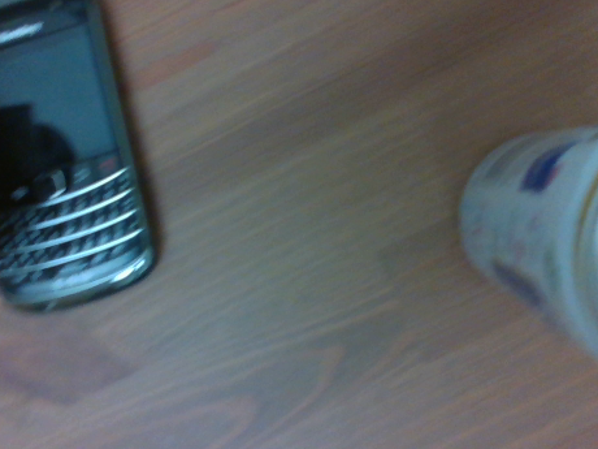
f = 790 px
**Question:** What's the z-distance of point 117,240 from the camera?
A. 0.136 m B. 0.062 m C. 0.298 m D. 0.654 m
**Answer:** C

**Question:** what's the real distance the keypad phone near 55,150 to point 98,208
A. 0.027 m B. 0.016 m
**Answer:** A

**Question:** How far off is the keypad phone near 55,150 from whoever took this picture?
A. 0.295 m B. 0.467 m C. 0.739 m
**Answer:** A

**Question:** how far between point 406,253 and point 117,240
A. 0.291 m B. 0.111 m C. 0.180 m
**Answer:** B

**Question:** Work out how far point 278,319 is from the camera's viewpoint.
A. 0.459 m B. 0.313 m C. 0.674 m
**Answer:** B

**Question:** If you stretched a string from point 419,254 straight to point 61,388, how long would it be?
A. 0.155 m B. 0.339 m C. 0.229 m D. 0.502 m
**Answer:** A

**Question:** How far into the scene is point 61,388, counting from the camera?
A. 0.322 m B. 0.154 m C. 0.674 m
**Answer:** A

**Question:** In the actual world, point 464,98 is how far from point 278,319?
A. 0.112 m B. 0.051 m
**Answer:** A

